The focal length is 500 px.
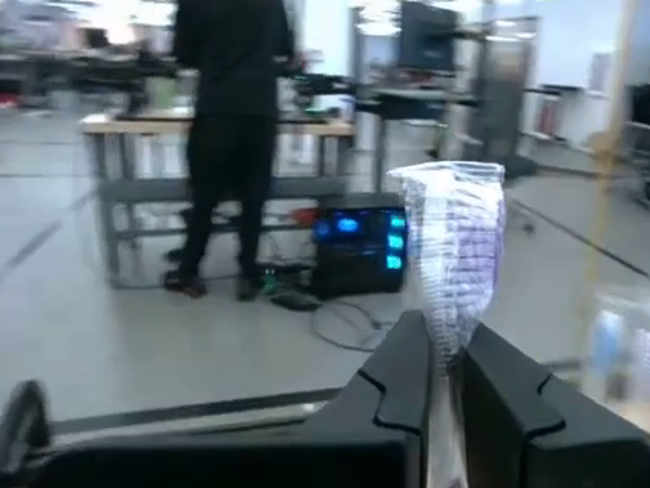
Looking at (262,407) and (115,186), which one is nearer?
(262,407)

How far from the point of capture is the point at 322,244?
2.510 m

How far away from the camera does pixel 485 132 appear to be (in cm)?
348.4

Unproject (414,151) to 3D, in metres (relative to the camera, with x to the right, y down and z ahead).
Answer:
(0.690, -0.709, 3.735)

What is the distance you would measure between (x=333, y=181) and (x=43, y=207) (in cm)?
235.5

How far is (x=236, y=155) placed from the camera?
2215mm

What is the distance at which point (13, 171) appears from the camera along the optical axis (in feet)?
15.461

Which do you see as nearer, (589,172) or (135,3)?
(135,3)

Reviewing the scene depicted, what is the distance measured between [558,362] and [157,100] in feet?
7.841

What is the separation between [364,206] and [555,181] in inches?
137.39

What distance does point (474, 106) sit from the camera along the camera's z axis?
10.392 ft

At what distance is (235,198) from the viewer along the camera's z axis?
7.891ft

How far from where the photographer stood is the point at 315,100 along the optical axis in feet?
9.393

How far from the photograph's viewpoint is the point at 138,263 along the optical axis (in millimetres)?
2960

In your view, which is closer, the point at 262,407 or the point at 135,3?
the point at 262,407

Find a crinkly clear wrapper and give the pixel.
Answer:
(451, 257)

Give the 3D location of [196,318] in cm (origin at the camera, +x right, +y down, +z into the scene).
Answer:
(-57.7, 34.1, 237.4)

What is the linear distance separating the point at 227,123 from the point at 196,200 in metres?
0.400
